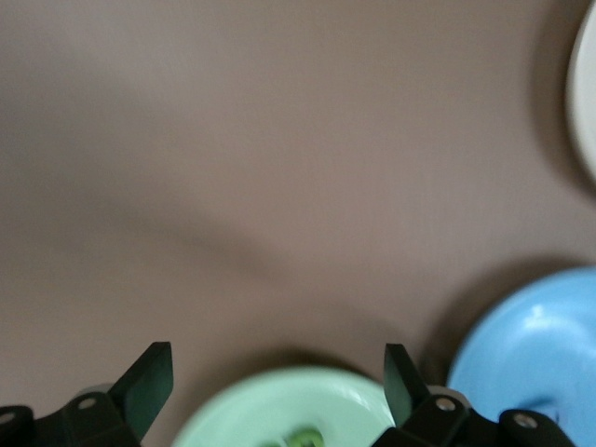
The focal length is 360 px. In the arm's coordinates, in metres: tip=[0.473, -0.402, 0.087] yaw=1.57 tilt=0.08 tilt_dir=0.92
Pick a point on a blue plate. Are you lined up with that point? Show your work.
Blue plate: at (528, 358)
Spot straight below the gripper: (277, 294)
Error right in the picture ≈ 0.188 m
Error up in the picture ≈ -0.056 m
Picture right, in the arm's axes = (cos(yaw), sin(yaw)) = (cos(1.57), sin(1.57)) = (0.001, 1.000)
Picture up, in the arm's axes = (-sin(yaw), cos(yaw)) = (-1.000, 0.001)
Move = error right × picture right + error up × picture up = 0.188 × (0.001, 1.000) + (-0.056) × (-1.000, 0.001) = (0.056, 0.188) m
Goal = tip + move = (0.473, -0.402) + (0.056, 0.188) = (0.529, -0.214) m
Length of the move = √(0.056² + 0.188²) = 0.196 m
Lined up (within 0.02 m)? 0.196 ≥ 0.02, so no
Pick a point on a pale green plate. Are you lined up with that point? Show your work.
Pale green plate: at (272, 407)
Spot straight below the gripper: (277, 294)
Error right in the picture ≈ -0.007 m
Error up in the picture ≈ -0.087 m
Picture right, in the arm's axes = (cos(yaw), sin(yaw)) = (cos(1.57), sin(1.57)) = (0.001, 1.000)
Picture up, in the arm's axes = (-sin(yaw), cos(yaw)) = (-1.000, 0.001)
Move = error right × picture right + error up × picture up = -0.007 × (0.001, 1.000) + (-0.087) × (-1.000, 0.001) = (0.087, -0.007) m
Goal = tip + move = (0.473, -0.402) + (0.087, -0.007) = (0.560, -0.409) m
Length of the move = √(0.087² + (-0.007)²) = 0.087 m
Lined up (within 0.02 m)? 0.087 ≥ 0.02, so no
